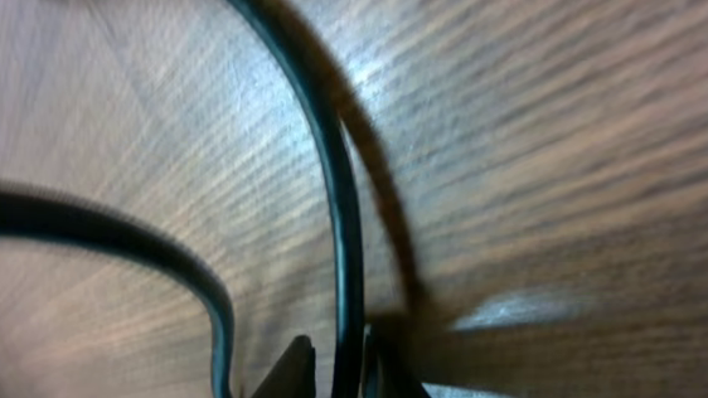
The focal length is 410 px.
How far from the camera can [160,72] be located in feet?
0.346

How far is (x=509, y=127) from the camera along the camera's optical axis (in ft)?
0.215

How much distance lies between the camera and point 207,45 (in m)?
0.094

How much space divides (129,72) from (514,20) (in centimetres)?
10.2

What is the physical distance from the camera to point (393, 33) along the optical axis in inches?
2.76

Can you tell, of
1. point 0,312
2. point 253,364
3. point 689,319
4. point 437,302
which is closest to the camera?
point 689,319

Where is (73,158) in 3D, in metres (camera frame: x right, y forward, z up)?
(-0.104, 0.148, 0.015)

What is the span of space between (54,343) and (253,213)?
0.232 m

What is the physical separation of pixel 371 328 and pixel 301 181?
3.8 cm

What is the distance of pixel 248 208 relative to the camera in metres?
0.105

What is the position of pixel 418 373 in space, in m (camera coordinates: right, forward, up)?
(0.015, 0.094, -0.040)

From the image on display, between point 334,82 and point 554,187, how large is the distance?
0.044 metres

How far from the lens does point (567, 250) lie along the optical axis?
67 millimetres

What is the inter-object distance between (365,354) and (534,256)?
0.147 feet

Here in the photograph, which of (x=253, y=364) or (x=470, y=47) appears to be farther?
(x=253, y=364)

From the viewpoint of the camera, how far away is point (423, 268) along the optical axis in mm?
83

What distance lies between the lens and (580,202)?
0.209 ft

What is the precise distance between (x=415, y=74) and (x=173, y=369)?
0.157 meters

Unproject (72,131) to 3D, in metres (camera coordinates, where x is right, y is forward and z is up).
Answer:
(-0.100, 0.142, 0.024)

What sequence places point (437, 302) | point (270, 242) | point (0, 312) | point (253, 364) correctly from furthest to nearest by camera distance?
point (0, 312)
point (253, 364)
point (270, 242)
point (437, 302)

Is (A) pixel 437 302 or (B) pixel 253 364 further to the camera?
(B) pixel 253 364

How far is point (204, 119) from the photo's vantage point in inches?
4.03

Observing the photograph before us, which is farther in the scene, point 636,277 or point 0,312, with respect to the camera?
point 0,312
